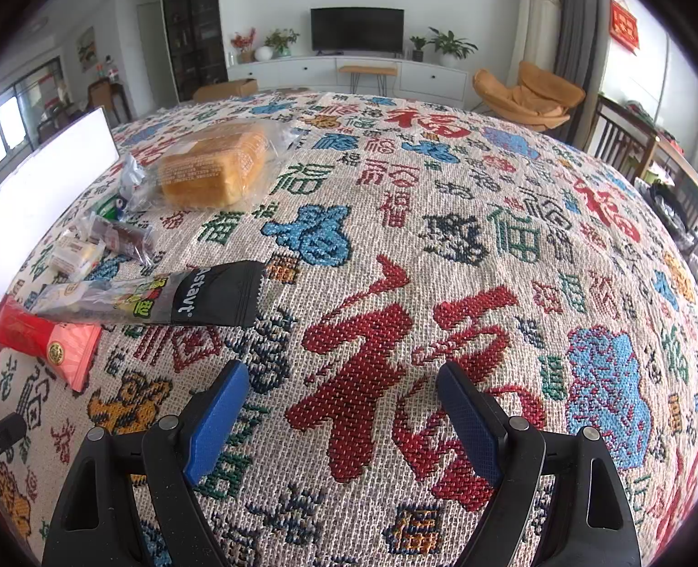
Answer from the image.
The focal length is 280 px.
The tablecloth located at (458, 262) sits 0.161m from the camera.
From pixel (450, 325) to the long black-ended packet located at (162, 296) it is 0.145m.
Behind the long black-ended packet located at (162, 296), at a greater camera distance, sits pixel (347, 55), by 1.900m.
The bagged bread loaf located at (216, 169) is at a depth of 0.161m.
Seen from the camera, pixel (360, 221) lies at a depth of 0.182m.
Between pixel (500, 330) and pixel (573, 211), the lens is nearest to pixel (500, 330).
The camera sees pixel (421, 447) at a depth of 0.096m.
